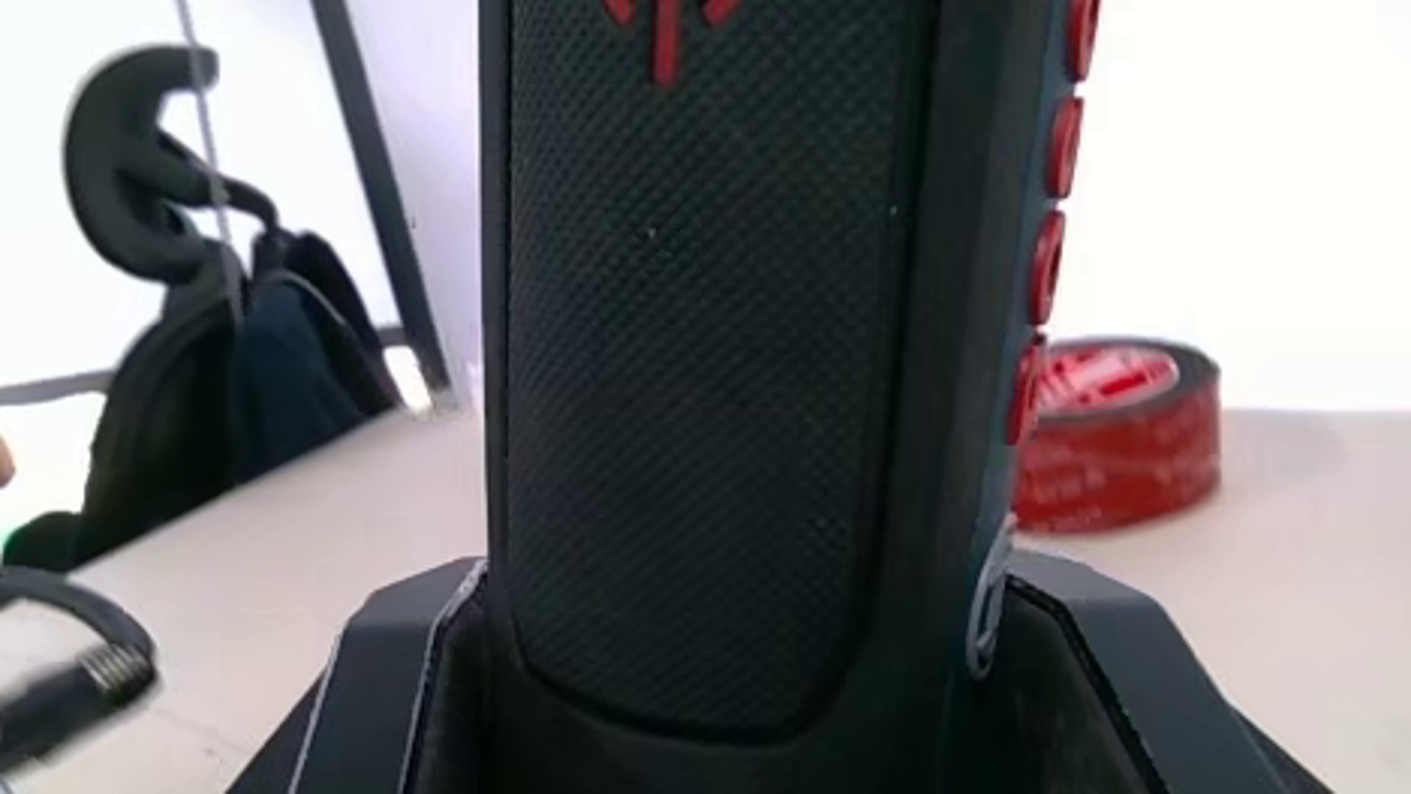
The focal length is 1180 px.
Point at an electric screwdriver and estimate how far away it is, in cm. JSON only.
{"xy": [789, 67], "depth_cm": 6.0}
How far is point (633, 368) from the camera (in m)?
0.07
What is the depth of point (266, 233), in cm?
91.1
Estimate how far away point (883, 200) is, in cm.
6.1
